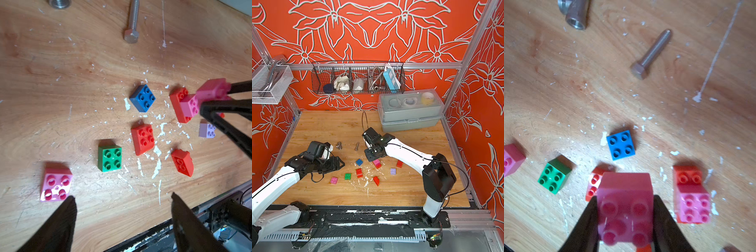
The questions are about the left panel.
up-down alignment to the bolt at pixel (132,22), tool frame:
11.9 centimetres up
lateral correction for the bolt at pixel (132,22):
right
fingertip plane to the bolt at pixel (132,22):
20.2 centimetres
